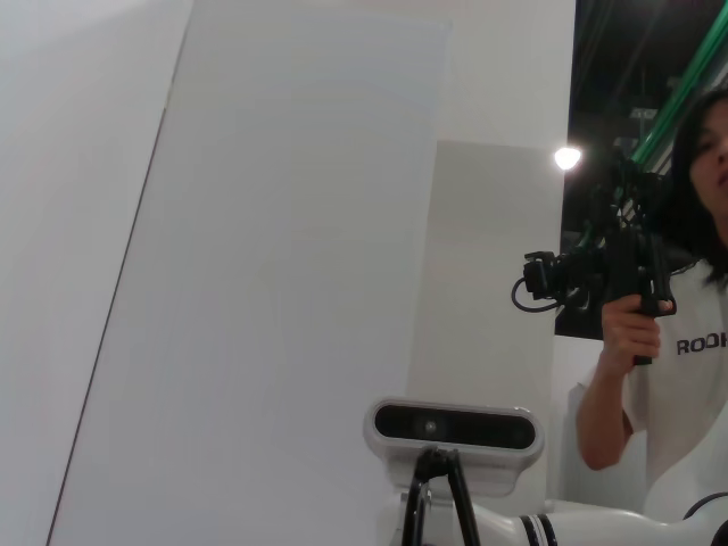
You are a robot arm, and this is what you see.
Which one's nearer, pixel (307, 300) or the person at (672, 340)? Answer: Pixel (307, 300)
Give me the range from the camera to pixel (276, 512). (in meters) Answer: 0.822 m
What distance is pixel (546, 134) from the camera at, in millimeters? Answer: 2038 mm
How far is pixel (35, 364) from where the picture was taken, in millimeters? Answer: 747 mm
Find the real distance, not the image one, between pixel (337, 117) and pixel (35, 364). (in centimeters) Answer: 51.7 cm
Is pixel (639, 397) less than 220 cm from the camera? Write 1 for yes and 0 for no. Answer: 1
